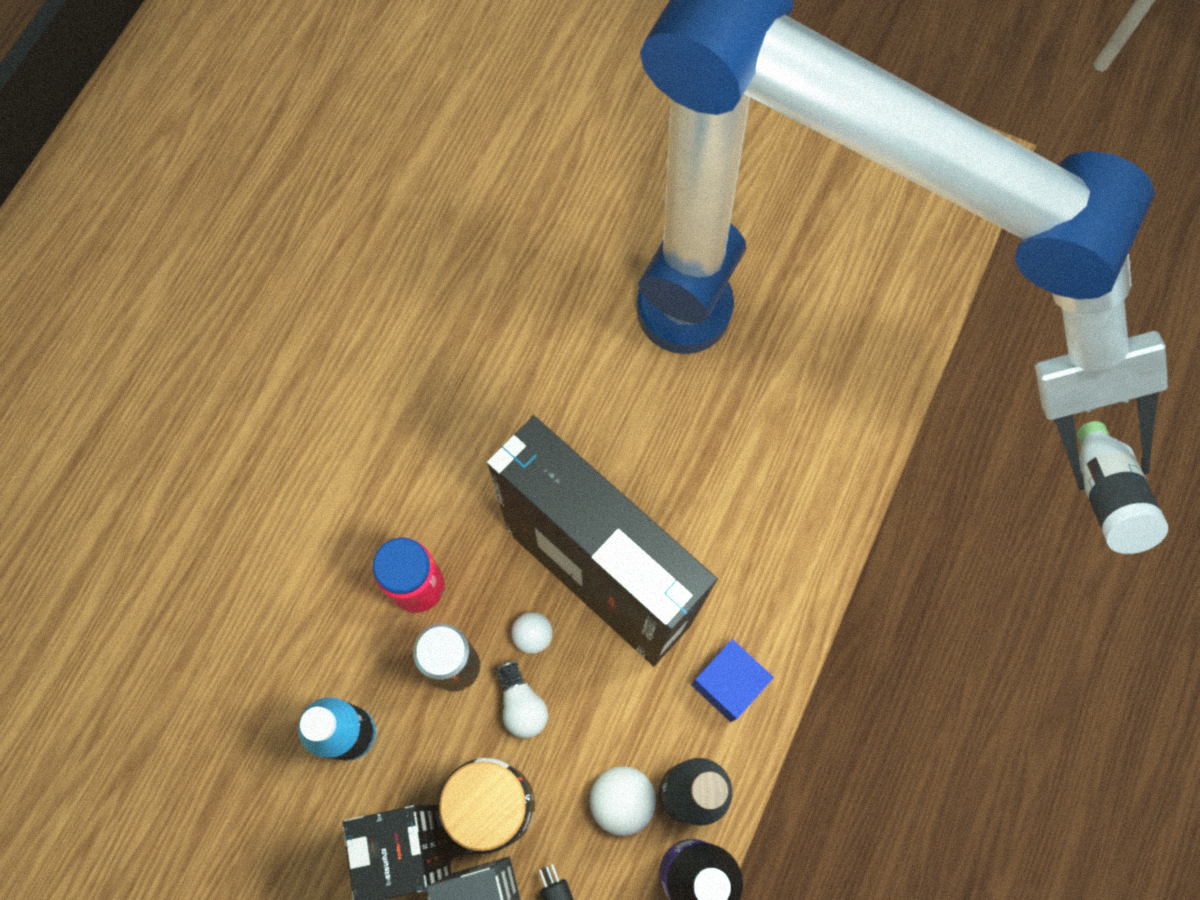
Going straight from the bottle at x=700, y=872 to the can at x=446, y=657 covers 304 millimeters.
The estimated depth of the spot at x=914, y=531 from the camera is 2011 millimeters.
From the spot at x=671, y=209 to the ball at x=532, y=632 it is 450 millimeters.
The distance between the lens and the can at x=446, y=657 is 1106 millimeters.
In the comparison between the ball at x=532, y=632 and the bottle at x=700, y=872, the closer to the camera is the bottle.
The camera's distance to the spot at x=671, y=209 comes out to 1097 millimeters.
